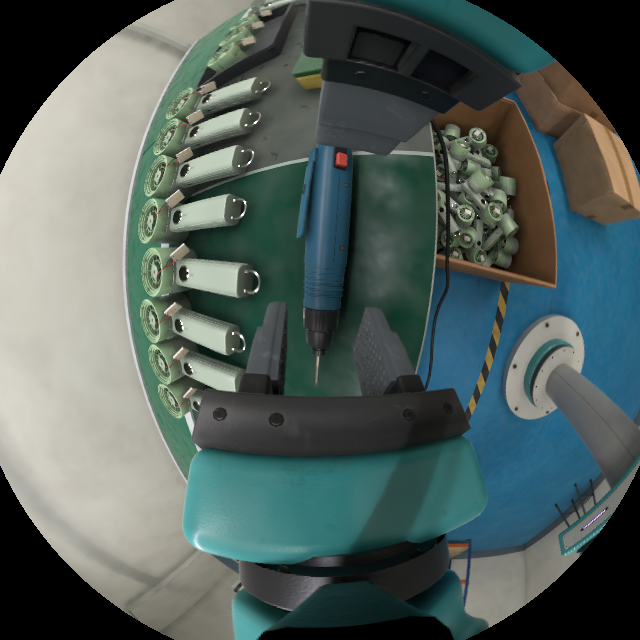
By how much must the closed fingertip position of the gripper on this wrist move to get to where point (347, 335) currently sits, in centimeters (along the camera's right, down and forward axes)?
(2.2, 0.8, 5.3)

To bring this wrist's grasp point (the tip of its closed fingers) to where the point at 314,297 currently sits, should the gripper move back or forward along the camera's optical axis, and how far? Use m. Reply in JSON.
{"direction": "forward", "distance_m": 0.025}

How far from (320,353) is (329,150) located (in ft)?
0.538

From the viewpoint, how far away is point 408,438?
2.17 inches

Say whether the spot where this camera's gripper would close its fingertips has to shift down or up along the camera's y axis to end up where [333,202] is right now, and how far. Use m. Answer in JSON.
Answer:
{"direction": "up", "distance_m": 0.090}

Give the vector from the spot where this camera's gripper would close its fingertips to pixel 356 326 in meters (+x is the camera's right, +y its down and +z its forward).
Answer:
(0.029, 0.000, 0.048)

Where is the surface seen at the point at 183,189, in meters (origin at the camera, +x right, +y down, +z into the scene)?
(-0.191, -0.182, 0.213)

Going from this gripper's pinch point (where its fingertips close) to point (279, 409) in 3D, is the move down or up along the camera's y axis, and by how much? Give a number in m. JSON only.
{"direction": "down", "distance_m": 0.022}

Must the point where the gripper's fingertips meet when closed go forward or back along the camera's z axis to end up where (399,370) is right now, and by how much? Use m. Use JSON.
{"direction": "back", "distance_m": 0.046}

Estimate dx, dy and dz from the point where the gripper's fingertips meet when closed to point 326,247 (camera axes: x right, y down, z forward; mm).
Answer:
(3, -57, 13)

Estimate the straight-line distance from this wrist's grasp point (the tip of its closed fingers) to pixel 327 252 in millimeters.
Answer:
55

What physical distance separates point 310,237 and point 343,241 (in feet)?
0.080

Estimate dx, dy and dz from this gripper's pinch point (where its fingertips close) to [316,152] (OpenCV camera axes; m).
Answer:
(-0.005, -0.135, -0.004)

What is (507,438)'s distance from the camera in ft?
2.335

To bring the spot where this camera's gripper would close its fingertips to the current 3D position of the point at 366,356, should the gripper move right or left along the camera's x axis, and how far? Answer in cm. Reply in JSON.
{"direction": "right", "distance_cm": 2.4}

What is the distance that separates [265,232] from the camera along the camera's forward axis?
19.7cm

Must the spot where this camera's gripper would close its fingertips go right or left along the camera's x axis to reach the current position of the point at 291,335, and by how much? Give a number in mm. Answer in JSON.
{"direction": "left", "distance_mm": 30}

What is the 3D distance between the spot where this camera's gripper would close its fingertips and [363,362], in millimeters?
32

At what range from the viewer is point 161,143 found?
0.173 meters
